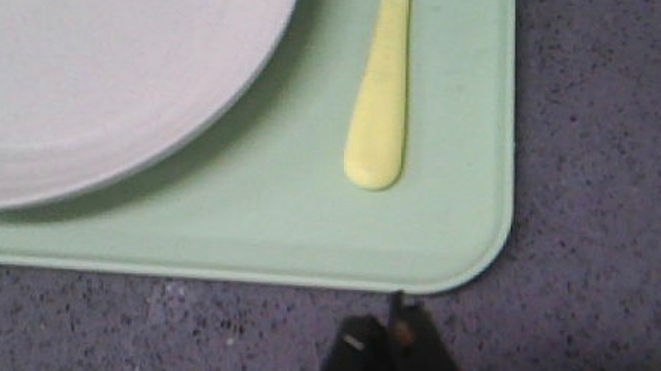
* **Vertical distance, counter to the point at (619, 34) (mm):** 0
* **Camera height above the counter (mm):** 260
